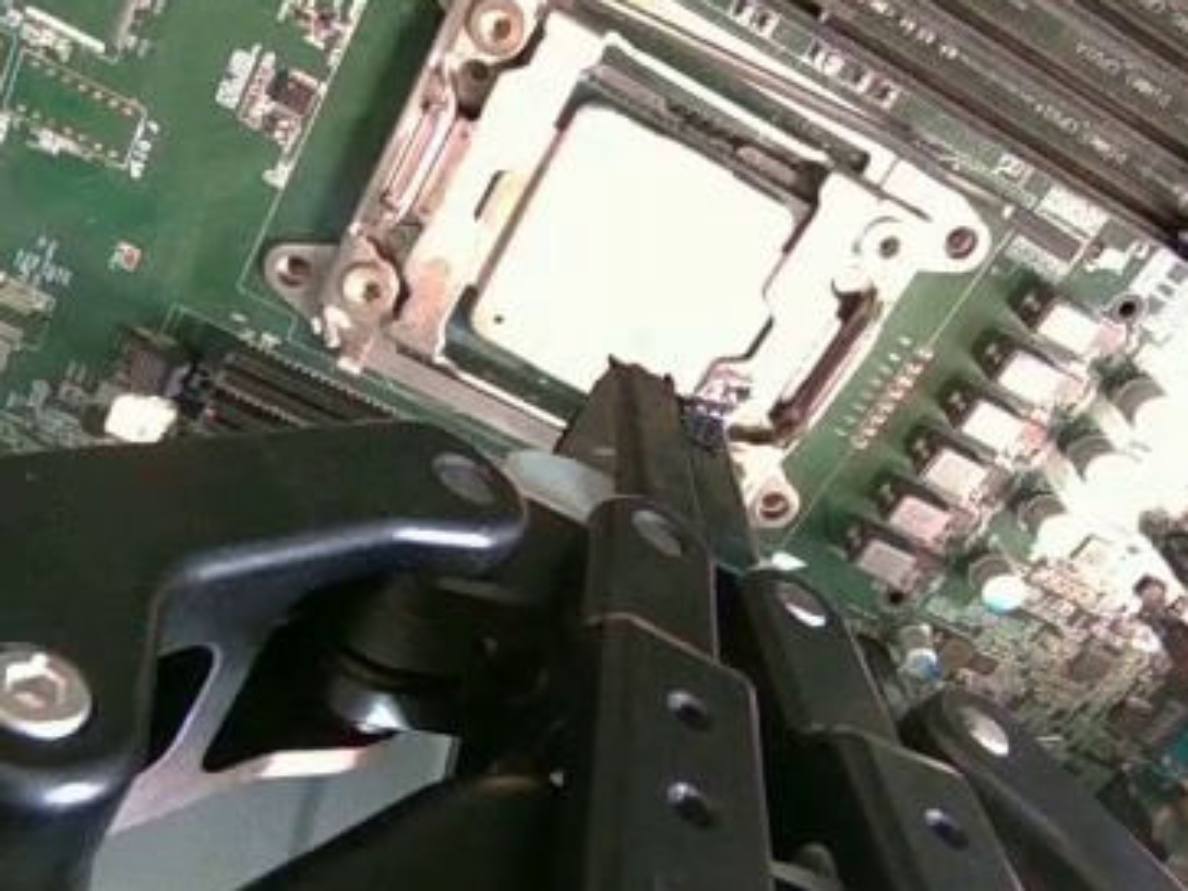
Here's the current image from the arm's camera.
required jaw opening for the cpu (m) = 0.043
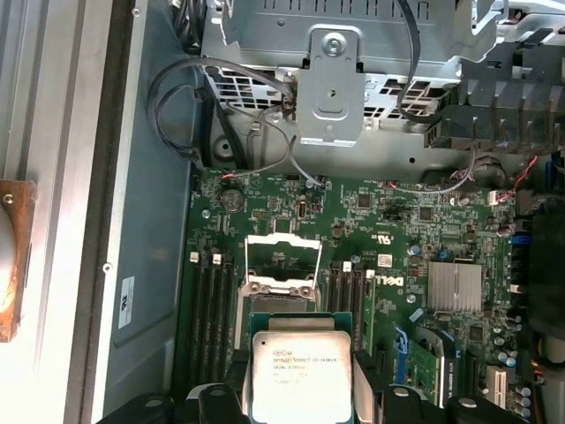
required jaw opening for the silver heatsink (m) = 0.047
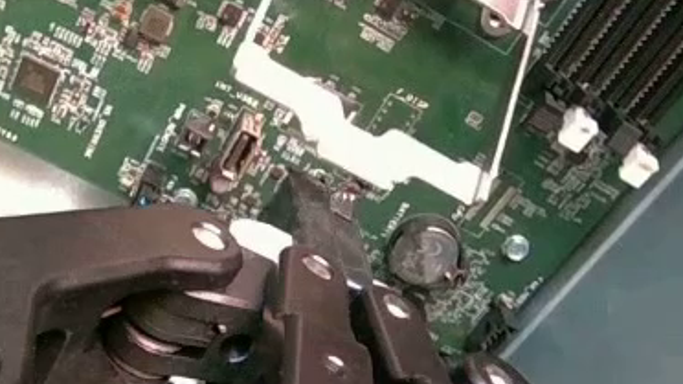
required jaw opening for the coin battery (m) = 0.022
